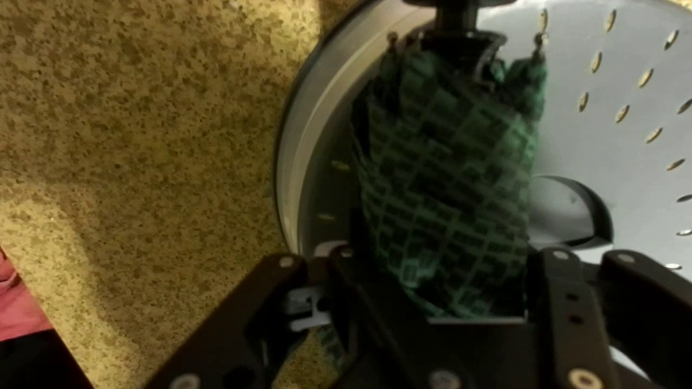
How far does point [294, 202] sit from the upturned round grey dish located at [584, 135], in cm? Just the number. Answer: 12.4
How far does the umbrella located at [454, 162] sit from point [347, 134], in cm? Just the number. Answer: 6.2
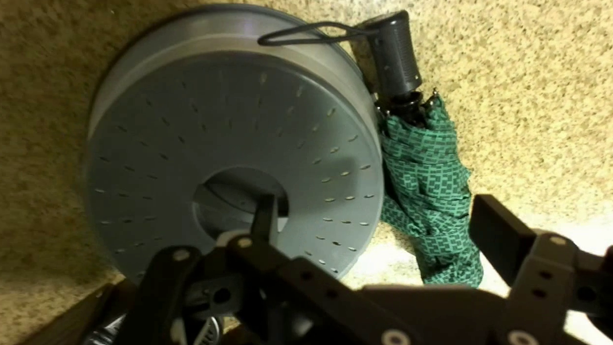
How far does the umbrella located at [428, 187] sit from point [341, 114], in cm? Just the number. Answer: 11.1
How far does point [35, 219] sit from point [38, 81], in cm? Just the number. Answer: 12.7
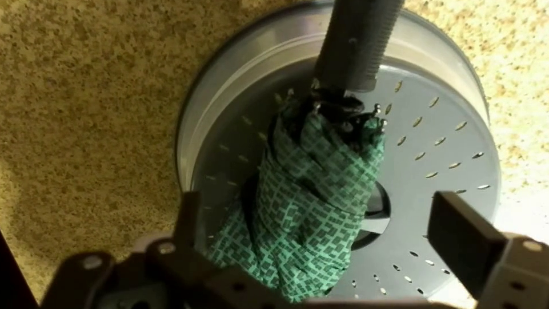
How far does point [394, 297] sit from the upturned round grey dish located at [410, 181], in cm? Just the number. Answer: 9.9
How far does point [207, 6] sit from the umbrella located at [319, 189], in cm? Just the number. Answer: 17.4
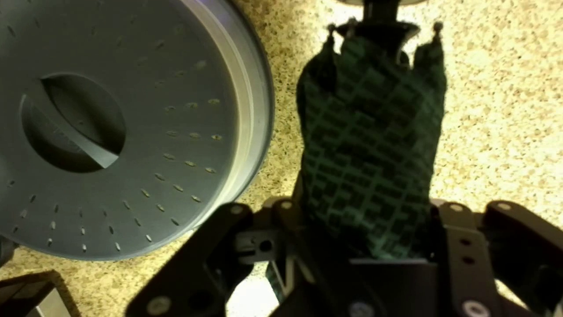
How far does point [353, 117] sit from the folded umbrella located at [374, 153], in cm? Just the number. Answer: 1.4
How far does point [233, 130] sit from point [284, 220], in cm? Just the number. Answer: 11.9
